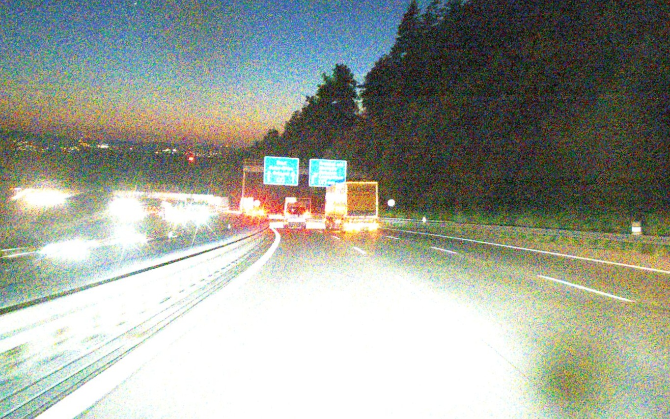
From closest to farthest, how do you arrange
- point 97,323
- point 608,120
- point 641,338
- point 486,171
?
point 641,338, point 97,323, point 608,120, point 486,171

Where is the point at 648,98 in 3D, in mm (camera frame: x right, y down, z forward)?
(15716, -5295, 39312)

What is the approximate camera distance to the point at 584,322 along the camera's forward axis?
37.4 feet

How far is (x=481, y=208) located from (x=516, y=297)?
174 ft

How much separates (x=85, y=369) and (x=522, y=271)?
15457 mm

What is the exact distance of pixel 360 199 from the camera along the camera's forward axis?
202 ft

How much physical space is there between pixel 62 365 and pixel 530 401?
15.4ft

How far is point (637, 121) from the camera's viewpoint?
39.2 m

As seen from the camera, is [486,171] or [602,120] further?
[486,171]

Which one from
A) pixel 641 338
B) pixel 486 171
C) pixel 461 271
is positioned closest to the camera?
pixel 641 338

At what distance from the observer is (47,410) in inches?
255

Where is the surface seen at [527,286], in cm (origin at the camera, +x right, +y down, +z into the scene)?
(425, 162, 1738)

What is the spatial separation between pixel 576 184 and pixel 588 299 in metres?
33.3

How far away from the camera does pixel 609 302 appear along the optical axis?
14033 mm

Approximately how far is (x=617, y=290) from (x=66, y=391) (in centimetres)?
1222

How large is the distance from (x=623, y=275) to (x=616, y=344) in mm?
11321

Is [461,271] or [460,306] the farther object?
[461,271]

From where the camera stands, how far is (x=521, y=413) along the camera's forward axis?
623 cm

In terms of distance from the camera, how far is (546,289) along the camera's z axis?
1657 cm

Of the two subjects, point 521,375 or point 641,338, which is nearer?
point 521,375

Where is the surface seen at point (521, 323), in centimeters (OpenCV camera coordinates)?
(269, 157, 1134)

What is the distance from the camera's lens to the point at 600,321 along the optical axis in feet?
37.8

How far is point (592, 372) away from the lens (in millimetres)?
7779
